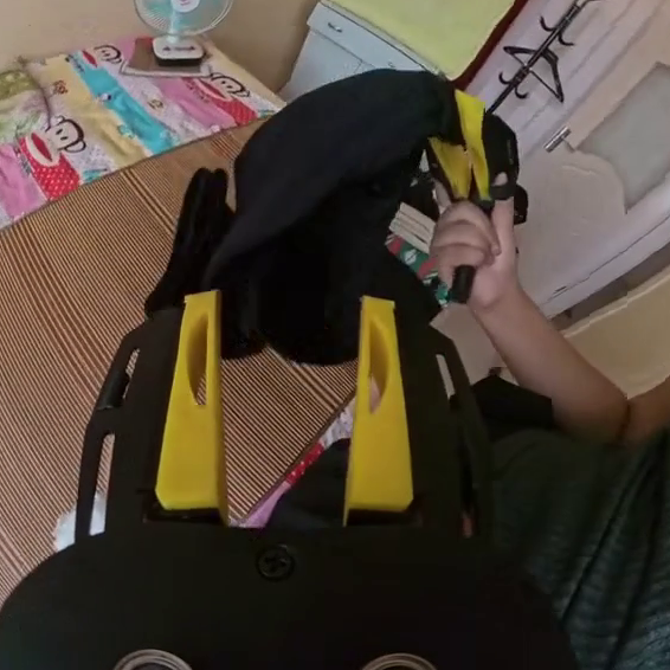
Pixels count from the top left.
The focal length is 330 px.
How far away from the viewer does the spot at pixel (55, 162) sit? Reply in plain English.
Seen from the camera, the spot at pixel (55, 162) lies at a depth of 63 centimetres.
Could you work out the distance between the spot at pixel (387, 51) and the spot at pixel (88, 169)? Reply in plain English.
The 3D distance between the spot at pixel (387, 51) and the spot at pixel (88, 169) comes to 181 centimetres.
Is the camera closer to the spot at pixel (88, 169) than to the spot at pixel (471, 39)? Answer yes or no.
Yes
Work out how far the spot at pixel (446, 59) is from the camera's viewpoint. Reply in plain English.
The photo places the spot at pixel (446, 59) at a depth of 150 centimetres.
Tell me how far into the scene the spot at pixel (387, 51) sits, measured from the camera. Reply in plain English.
Measured from the camera, the spot at pixel (387, 51) is 153 centimetres away.
Is the spot at pixel (388, 33) in excess of 90 centimetres from the lens? Answer yes or no.
Yes
Tell me the distance from the viewpoint to the spot at pixel (272, 45). Reply in plain English.
In this image, the depth of the spot at pixel (272, 45) is roughly 162 centimetres.
